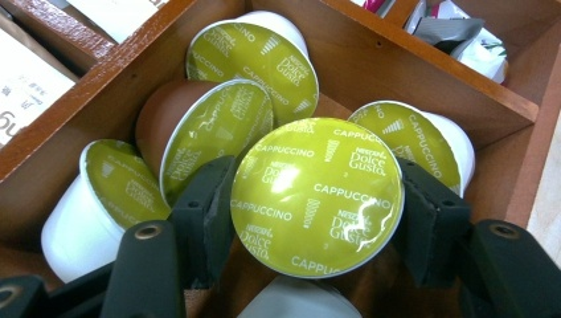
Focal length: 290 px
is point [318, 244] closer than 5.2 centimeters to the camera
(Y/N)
N
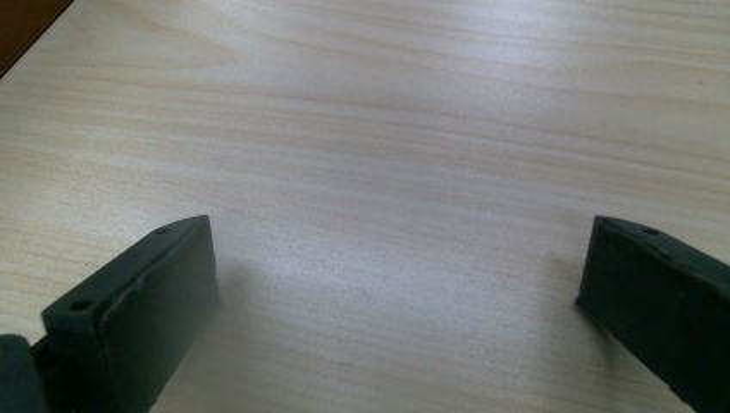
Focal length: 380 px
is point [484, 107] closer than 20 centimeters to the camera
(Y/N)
Y
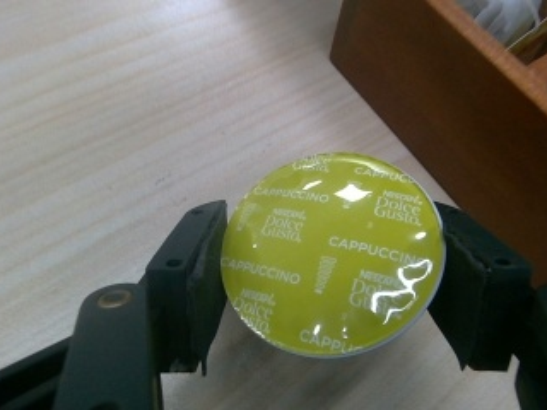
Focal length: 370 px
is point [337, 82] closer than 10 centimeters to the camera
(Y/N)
N
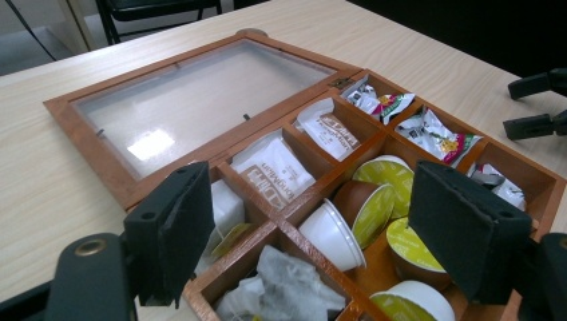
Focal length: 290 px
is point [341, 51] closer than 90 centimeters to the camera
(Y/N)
Y
